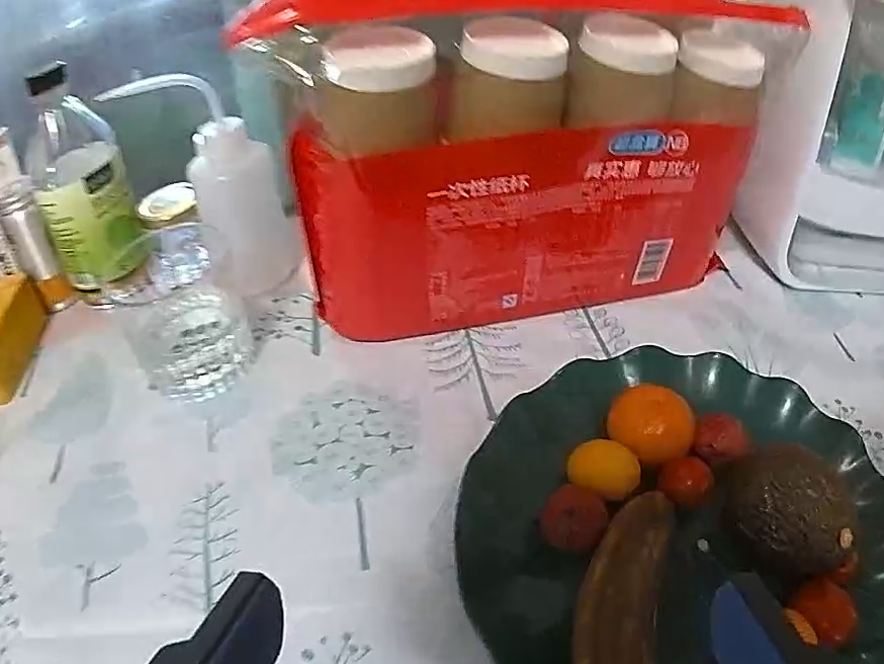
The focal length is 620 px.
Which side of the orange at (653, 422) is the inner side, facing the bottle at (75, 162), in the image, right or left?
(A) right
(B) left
B

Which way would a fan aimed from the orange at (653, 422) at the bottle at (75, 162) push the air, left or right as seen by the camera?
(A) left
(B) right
A

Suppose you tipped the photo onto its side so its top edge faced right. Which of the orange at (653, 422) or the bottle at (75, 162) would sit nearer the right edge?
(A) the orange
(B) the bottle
B

